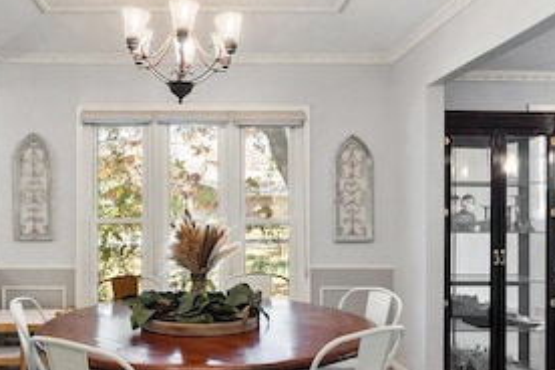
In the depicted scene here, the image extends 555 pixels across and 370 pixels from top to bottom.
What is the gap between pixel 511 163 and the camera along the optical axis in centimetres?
450

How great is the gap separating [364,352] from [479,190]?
2.79 meters

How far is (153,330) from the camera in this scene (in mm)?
2409

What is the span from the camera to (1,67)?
4412mm

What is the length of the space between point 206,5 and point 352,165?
192 centimetres

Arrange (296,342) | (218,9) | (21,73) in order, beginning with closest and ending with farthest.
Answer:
(296,342) → (218,9) → (21,73)

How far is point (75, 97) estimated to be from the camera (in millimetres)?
4523

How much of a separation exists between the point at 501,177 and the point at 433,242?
0.68 metres

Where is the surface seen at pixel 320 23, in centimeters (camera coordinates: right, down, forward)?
(26, -113, 420)

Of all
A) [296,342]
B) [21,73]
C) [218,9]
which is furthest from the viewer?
[21,73]

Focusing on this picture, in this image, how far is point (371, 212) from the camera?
4927 millimetres

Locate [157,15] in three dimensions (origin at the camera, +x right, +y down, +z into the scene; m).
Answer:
(-0.83, -1.14, 3.80)

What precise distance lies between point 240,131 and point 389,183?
1319mm

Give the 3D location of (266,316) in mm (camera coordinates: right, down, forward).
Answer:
(-74, 678, 2877)

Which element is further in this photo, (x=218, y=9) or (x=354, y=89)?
(x=354, y=89)

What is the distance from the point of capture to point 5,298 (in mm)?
4321

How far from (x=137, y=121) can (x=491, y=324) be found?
311 cm

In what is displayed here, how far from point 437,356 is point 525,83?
2331 mm

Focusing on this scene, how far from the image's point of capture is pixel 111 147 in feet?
15.2

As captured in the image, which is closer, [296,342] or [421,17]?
[296,342]

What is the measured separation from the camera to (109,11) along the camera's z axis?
3737 mm

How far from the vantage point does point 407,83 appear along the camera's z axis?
15.3 feet

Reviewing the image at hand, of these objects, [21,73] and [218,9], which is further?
[21,73]
